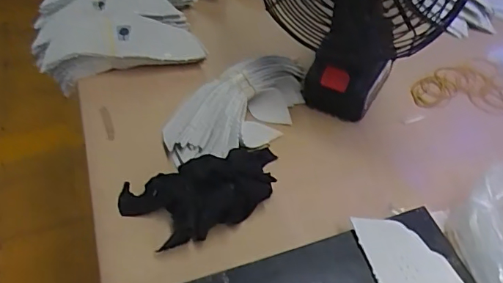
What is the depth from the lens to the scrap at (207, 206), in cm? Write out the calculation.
Opposite edges: (119, 212), (277, 157)
True size parallel to the image plane ≈ 16.4 cm
Size in the image = √((277 − 119)² + (212 − 157)²) = 167 px
Focal length ≈ 490 px
Distance = focal length × true size ÷ size in the image = 490 × 16.4 ÷ 167 = 48.1 cm
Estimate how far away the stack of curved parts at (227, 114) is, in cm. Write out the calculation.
Opposite edges: (176, 166), (286, 57)
True size parallel to the image plane ≈ 17.7 cm
Size in the image = √((286 − 176)² + (166 − 57)²) = 155 px
Distance = focal length × true size ÷ size in the image = 490 × 17.7 ÷ 155 = 56.0 cm
